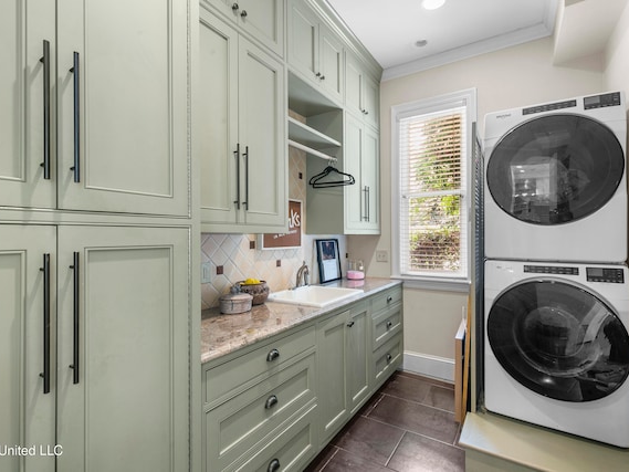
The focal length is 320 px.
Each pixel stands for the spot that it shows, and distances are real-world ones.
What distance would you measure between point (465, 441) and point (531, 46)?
2883 mm

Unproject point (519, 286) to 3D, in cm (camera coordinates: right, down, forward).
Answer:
(110, 27, 173)

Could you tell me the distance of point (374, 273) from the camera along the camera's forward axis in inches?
129

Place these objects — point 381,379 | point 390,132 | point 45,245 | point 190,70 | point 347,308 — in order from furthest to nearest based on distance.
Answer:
point 390,132 > point 381,379 > point 347,308 > point 190,70 > point 45,245

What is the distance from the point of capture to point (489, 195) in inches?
73.4

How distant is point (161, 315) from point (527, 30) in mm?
3236

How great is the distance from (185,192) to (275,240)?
1.35 m

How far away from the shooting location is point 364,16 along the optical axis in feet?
7.77

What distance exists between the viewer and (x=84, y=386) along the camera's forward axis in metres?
0.87

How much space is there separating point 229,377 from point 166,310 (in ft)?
1.41

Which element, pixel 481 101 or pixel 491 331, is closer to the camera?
pixel 491 331

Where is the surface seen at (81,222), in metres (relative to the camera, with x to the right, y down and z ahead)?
(-0.62, -0.04, 0.87)

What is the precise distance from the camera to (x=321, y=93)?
2304 mm

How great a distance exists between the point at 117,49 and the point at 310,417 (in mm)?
1828

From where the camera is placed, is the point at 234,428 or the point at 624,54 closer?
the point at 234,428

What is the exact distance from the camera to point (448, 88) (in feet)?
9.48

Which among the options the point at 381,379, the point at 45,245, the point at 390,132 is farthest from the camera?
the point at 390,132

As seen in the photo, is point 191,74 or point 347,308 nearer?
point 191,74

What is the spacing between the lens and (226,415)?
51.0 inches

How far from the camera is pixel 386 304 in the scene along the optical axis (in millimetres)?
2758

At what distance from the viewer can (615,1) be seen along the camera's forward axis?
174cm

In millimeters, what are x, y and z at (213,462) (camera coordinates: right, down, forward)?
(-381, 861, 1238)

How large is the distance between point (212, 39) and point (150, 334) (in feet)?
4.24
